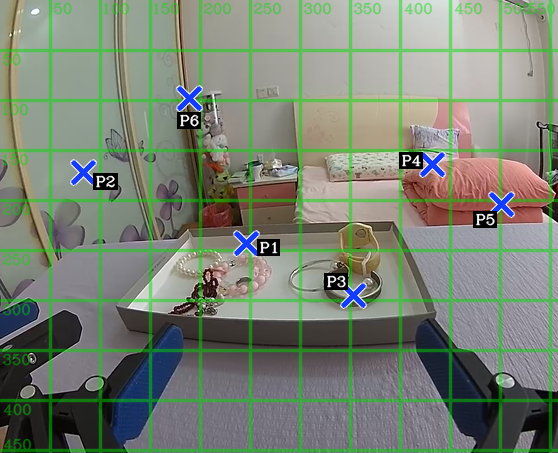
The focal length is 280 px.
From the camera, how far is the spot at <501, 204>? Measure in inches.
approximately 36.0 in
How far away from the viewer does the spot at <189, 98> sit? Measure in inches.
approximately 83.2 in
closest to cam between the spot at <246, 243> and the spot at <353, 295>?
the spot at <353, 295>
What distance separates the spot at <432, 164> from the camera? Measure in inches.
approximately 47.8 in
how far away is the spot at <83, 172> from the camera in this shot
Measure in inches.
approximately 43.0 in
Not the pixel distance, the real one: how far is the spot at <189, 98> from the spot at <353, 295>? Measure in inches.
approximately 91.3 in
